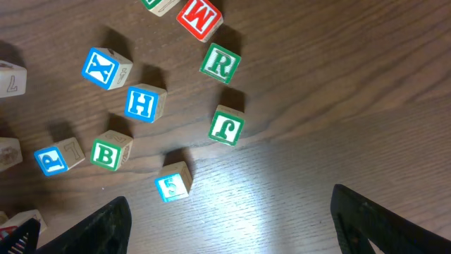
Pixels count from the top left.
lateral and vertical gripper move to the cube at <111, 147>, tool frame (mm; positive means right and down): (-117, 48)
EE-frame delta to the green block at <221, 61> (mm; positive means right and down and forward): (-2, -38, 143)
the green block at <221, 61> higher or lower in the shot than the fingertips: higher
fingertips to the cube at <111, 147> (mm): 185
